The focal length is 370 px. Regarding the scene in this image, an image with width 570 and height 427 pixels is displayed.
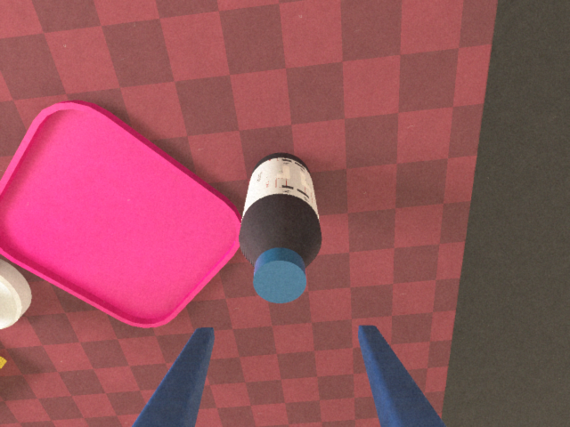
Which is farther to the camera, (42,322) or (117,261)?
(42,322)

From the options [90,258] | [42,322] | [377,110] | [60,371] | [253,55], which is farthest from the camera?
[60,371]

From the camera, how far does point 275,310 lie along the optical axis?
40.9 centimetres

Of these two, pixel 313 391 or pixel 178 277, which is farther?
pixel 313 391

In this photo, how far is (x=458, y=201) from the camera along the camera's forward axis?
348mm

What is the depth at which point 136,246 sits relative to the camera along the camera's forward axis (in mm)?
367

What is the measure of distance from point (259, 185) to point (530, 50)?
1.03 m

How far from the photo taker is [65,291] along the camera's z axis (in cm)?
39.6

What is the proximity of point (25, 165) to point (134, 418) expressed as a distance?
363 millimetres

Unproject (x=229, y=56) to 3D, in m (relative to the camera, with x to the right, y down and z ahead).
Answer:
(-0.044, -0.124, 0.289)

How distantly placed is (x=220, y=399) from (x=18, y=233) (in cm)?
30.9

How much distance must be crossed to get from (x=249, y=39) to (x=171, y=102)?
0.270 ft

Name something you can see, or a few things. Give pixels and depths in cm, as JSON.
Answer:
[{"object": "tray", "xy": [112, 216], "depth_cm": 35.1}, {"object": "bottle", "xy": [280, 227], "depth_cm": 22.3}]

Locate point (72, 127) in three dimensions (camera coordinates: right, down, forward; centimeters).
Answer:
(-18.0, -7.3, 31.2)

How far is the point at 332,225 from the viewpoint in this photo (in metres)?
0.36

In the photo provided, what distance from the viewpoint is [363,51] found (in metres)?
0.29

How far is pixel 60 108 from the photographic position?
296 millimetres

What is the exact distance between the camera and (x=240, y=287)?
1.295ft
